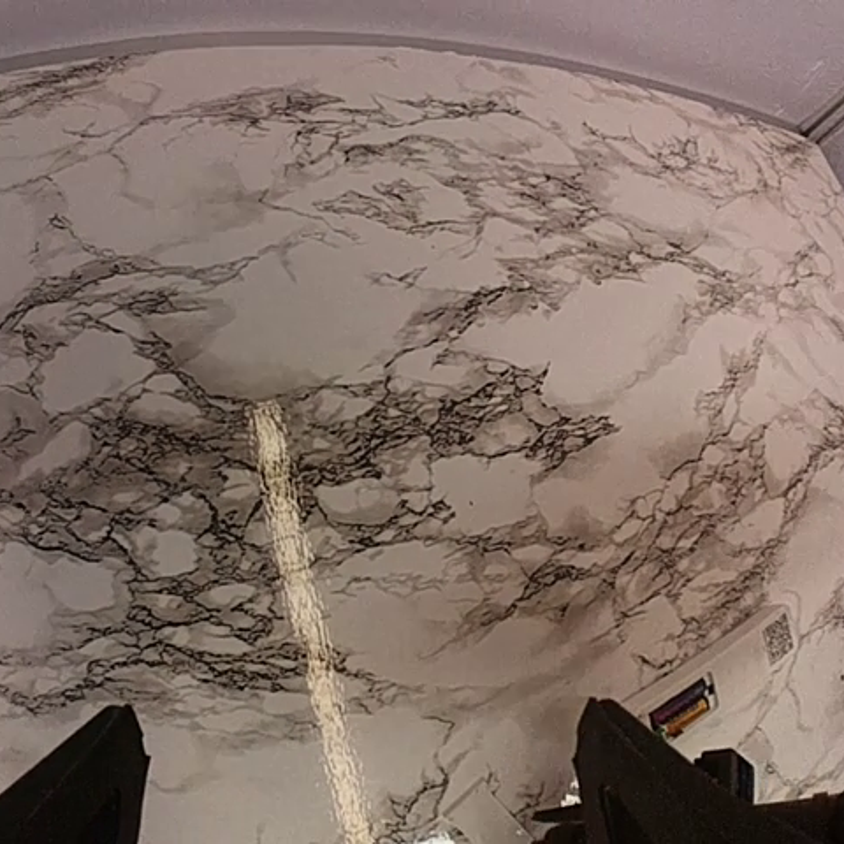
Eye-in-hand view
Approach-axis distance from fingertips to the QR label at (778, 633), please. A rough figure will do.

15 centimetres.

Which side of the fingers is the QR label at (778, 633) on, and how far over? A rough figure will do.

Right by 26 centimetres.

